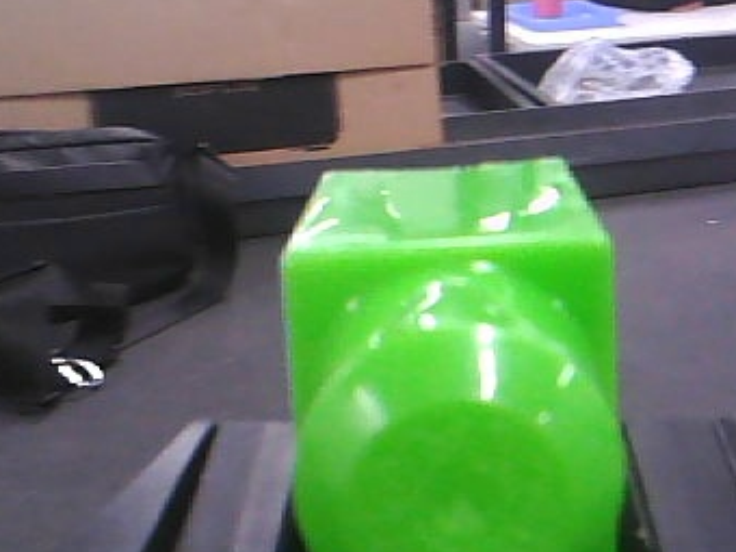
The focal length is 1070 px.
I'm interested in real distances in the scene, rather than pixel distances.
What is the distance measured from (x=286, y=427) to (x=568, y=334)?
29mm

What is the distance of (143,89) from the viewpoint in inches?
40.67

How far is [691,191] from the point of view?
44.41 inches

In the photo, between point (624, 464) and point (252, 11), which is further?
point (252, 11)

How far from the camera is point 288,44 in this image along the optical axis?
1040mm

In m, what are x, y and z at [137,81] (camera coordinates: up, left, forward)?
(0.187, 0.220, 1.028)

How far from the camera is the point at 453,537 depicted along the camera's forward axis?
8.9cm

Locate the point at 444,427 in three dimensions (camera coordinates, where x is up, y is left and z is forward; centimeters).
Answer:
(-1.2, -0.6, 8.7)

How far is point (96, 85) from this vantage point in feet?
3.36

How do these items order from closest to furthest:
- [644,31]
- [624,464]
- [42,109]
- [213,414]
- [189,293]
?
[624,464]
[213,414]
[189,293]
[42,109]
[644,31]

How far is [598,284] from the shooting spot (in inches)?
4.01

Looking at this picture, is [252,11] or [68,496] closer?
[68,496]

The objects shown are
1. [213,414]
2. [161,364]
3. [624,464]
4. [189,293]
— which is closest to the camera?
[624,464]

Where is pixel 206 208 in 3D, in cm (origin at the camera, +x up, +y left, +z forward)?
(5.9, 14.0, 94.4)

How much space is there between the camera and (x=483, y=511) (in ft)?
0.29

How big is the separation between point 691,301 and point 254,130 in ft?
1.50

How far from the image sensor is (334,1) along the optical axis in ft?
3.40

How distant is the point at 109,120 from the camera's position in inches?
40.78

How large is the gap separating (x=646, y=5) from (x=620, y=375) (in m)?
1.95

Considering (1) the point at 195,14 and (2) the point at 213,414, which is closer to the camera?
(2) the point at 213,414

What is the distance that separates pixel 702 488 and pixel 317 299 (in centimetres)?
3.8

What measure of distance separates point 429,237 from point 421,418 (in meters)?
0.02
